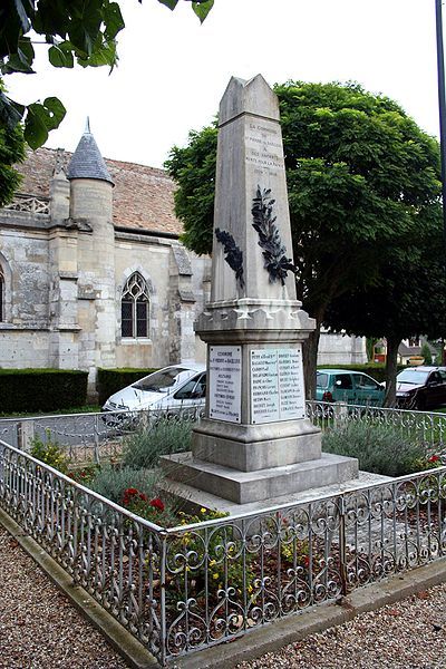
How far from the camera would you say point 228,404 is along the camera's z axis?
20.5 feet

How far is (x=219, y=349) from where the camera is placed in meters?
6.46

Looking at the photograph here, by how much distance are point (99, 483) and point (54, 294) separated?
584 inches

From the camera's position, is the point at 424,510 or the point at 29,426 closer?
the point at 424,510

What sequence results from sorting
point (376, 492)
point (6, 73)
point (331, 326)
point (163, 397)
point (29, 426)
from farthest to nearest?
point (331, 326), point (163, 397), point (29, 426), point (376, 492), point (6, 73)

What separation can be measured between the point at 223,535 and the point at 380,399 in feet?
45.9

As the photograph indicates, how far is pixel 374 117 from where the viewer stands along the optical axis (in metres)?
12.1

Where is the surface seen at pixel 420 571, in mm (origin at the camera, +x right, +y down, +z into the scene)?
(1612, 1930, 4660)

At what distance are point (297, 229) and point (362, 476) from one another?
734 centimetres

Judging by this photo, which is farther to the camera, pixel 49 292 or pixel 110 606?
pixel 49 292

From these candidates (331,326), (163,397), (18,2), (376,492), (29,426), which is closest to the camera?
(18,2)

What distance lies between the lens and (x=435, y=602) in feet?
14.0

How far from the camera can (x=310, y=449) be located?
6.33 metres

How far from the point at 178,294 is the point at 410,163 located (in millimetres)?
11653

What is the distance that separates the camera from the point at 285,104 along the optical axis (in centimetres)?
1259

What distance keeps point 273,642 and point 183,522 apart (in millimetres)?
1506

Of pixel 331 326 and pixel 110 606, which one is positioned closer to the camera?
pixel 110 606

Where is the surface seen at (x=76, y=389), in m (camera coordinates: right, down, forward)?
(-4.64, 1.75, 18.11)

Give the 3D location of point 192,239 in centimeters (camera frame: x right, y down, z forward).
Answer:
(-71, -221, 1327)

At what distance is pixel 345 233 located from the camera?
39.9ft

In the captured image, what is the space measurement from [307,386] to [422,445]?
6.52m

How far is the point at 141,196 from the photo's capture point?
975 inches

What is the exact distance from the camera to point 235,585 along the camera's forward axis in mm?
3803
